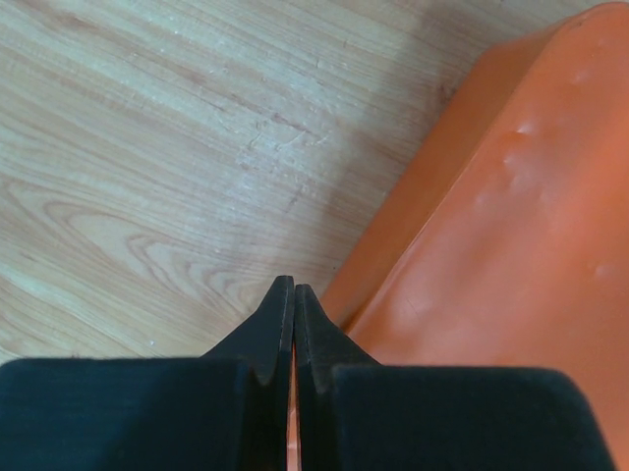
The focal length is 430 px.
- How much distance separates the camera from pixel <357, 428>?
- 31 mm.
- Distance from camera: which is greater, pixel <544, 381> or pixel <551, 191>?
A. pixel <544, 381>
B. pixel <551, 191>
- B. pixel <551, 191>
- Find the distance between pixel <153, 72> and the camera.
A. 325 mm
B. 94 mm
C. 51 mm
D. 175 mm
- D. 175 mm
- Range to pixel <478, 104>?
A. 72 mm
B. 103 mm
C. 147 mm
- C. 147 mm
